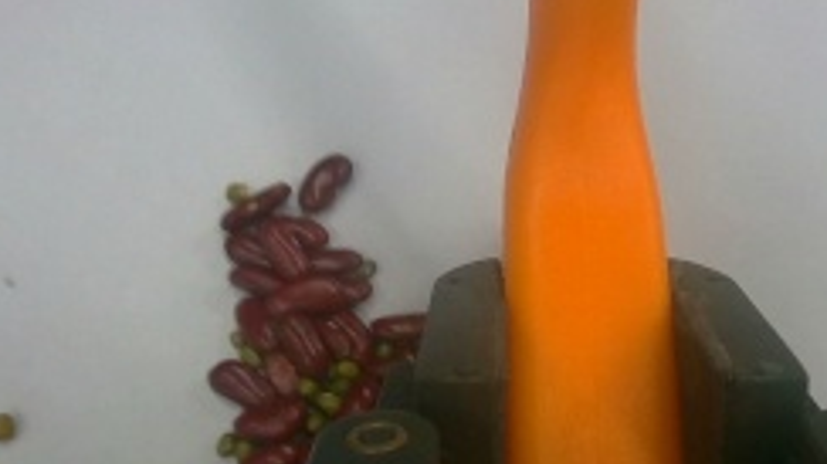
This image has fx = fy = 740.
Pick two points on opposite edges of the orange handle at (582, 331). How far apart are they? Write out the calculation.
True size ≈ 2.0 cm
Edges: (510, 331), (669, 331)
Size in pixels = 669 - 510 = 159 px
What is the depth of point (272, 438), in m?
0.15
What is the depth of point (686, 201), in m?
0.19
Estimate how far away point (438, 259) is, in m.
0.17
